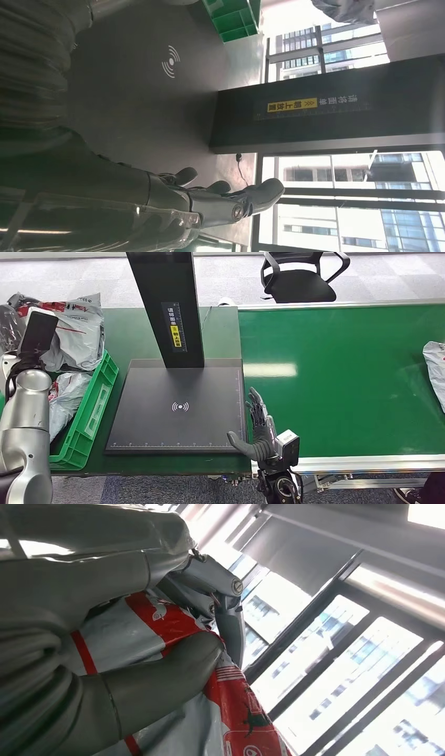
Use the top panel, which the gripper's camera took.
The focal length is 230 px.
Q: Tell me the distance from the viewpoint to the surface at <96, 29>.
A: 246 millimetres
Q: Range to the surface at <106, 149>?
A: 248 millimetres
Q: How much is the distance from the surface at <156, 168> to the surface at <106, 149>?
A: 86 millimetres
